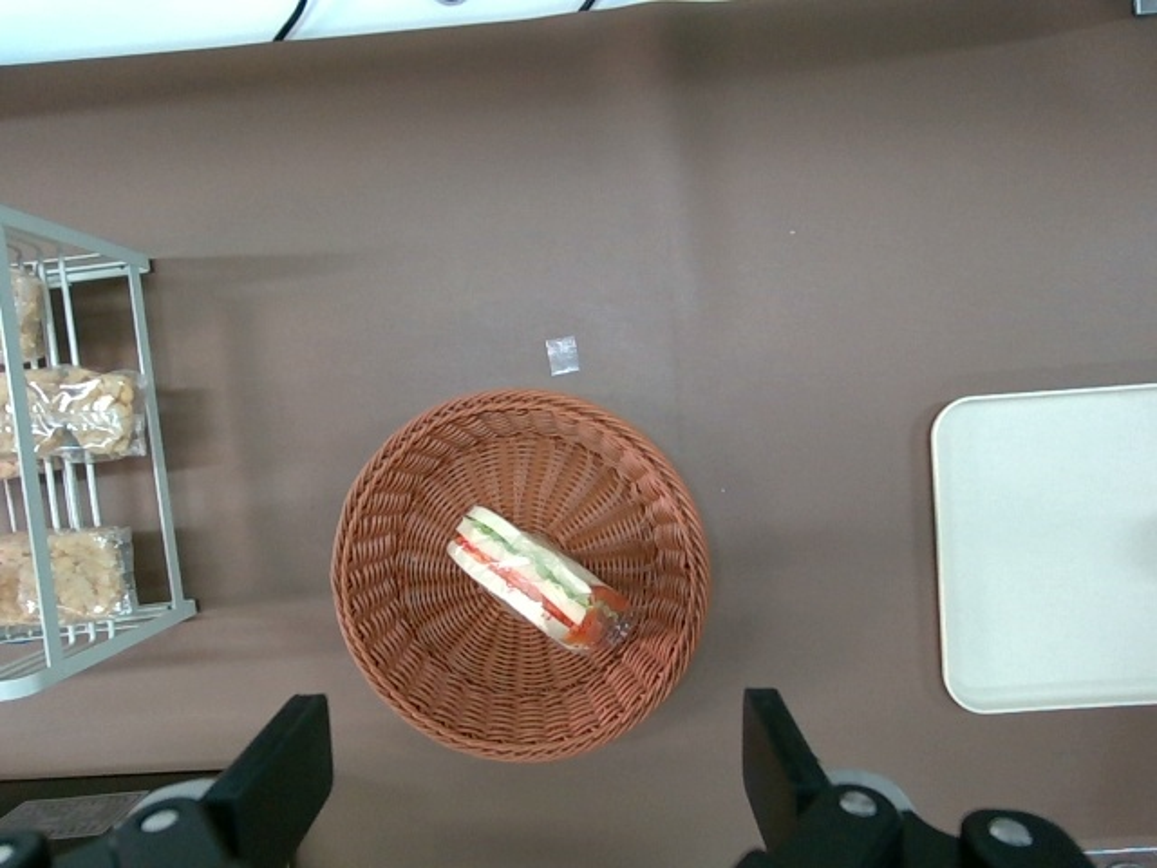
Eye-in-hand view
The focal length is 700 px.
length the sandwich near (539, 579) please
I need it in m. 0.163 m
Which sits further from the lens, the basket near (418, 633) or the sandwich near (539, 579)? The basket
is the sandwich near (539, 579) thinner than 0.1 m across Yep
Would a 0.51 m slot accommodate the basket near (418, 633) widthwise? Yep
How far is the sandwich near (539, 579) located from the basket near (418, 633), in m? 0.159 m
